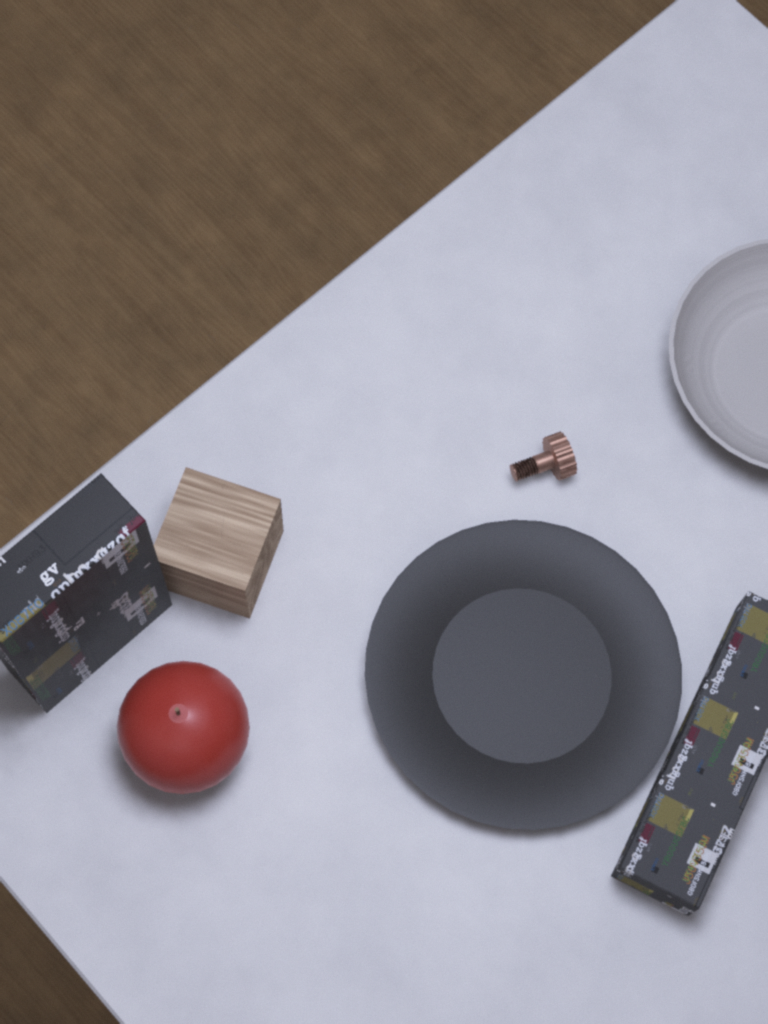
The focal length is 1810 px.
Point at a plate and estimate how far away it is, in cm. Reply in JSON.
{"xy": [523, 674], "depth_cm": 109.6}
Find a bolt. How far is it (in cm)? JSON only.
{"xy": [549, 459], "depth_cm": 112.5}
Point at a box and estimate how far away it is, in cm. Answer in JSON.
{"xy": [77, 592], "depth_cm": 96.2}
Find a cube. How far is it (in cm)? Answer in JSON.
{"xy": [218, 541], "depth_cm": 106.0}
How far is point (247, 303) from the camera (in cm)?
204.0
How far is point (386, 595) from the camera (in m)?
1.10
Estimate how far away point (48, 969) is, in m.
1.80
